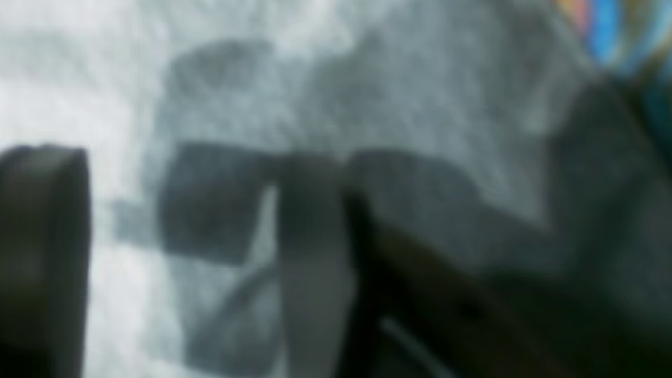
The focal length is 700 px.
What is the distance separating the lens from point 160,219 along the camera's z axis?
6.39 inches

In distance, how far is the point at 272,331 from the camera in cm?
16.5

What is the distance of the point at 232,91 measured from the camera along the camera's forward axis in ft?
0.528

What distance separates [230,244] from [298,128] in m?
0.031

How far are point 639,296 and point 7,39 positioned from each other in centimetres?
15.2

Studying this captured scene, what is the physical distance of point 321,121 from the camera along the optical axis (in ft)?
0.527

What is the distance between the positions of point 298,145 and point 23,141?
67 mm

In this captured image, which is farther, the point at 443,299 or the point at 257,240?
the point at 257,240

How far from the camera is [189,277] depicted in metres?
0.164

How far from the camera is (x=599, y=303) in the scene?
0.528ft

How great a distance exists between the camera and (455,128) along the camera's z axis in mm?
161

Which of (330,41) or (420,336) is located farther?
(330,41)

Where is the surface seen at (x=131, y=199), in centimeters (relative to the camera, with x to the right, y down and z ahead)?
(-4.9, 0.2, 16.2)

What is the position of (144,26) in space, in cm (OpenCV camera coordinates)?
(-4.5, -3.8, 16.1)

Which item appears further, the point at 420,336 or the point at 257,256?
the point at 257,256

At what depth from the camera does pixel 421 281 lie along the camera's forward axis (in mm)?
89

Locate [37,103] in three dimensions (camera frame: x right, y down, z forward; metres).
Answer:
(-0.072, -0.021, 0.162)

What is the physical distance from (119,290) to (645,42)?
0.124 metres

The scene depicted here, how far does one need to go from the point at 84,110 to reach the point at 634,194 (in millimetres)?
120

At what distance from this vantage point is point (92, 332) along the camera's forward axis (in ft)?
0.542

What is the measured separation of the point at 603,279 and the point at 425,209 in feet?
0.125
